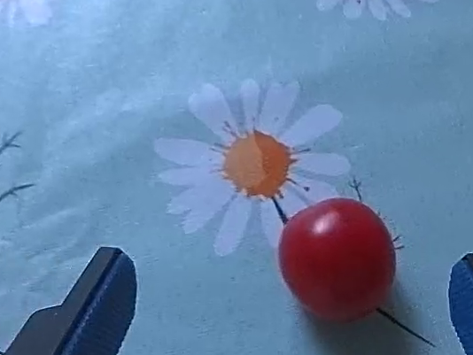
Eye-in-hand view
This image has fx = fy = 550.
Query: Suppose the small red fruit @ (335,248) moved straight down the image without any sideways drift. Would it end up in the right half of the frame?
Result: Yes
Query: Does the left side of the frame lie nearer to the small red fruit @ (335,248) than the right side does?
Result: No
